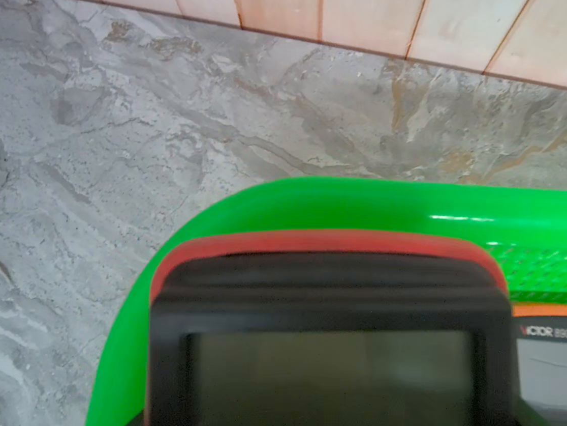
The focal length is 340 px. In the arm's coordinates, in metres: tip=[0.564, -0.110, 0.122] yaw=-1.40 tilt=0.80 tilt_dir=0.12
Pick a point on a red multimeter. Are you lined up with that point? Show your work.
Red multimeter: pixel (326, 277)
Where the gripper would land, going straight down: (322, 377)
Error right in the image ≈ -0.002 m
Error up in the image ≈ 0.028 m
Image right, in the arm's axes = (cos(yaw), sin(yaw)) = (cos(-1.40), sin(-1.40)) = (0.170, -0.985)
Image up, in the arm's axes = (-sin(yaw), cos(yaw)) = (0.985, 0.170)
Move = error right * image right + error up * image up = -0.002 * (0.170, -0.985) + 0.028 * (0.985, 0.170) = (0.027, 0.007) m
Goal = tip + move = (0.564, -0.110) + (0.027, 0.007) = (0.591, -0.103) m
Distance to move = sqrt(0.027^2 + 0.007^2) = 0.028 m
Lined up (within 0.02 m)? 0.028 >= 0.02, so no
